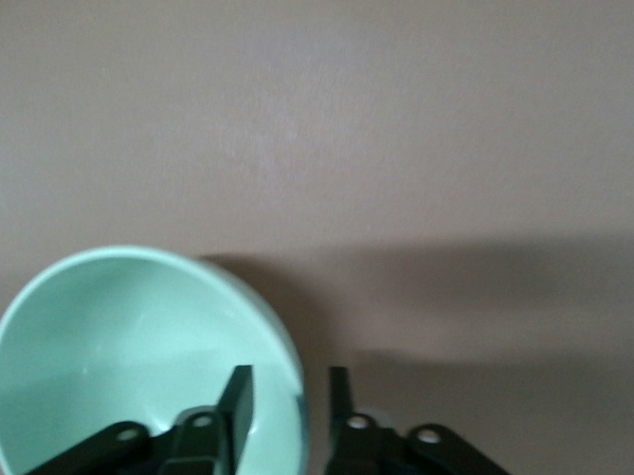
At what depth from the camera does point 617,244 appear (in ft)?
0.546

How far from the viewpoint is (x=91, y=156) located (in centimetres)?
21.1

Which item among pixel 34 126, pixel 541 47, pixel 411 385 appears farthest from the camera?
pixel 34 126

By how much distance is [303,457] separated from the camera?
0.158 meters

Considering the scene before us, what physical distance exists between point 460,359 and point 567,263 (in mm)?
61

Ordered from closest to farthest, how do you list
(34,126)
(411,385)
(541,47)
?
(541,47) → (411,385) → (34,126)

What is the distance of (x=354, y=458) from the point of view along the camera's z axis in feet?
0.313

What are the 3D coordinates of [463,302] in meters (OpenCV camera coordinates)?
(0.065, 0.029, 0.181)

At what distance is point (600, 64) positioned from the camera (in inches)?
6.39

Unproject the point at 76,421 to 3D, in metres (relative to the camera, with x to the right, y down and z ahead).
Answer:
(-0.114, 0.088, 0.193)

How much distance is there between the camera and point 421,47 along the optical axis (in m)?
0.175

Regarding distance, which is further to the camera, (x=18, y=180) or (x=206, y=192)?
(x=18, y=180)

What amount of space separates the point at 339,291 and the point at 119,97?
5.75 inches

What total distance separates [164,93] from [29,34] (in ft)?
0.273

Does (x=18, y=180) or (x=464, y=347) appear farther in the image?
(x=18, y=180)

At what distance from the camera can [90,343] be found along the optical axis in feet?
0.648

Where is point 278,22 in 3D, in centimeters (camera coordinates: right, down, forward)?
(-1.7, -9.8, 18.6)

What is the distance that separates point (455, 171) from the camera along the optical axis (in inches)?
6.96

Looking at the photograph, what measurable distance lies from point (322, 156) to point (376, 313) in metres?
0.077

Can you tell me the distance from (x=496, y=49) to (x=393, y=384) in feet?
0.504

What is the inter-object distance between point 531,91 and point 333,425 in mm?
151

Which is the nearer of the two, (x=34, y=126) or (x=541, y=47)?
(x=541, y=47)

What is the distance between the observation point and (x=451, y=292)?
18.1 centimetres
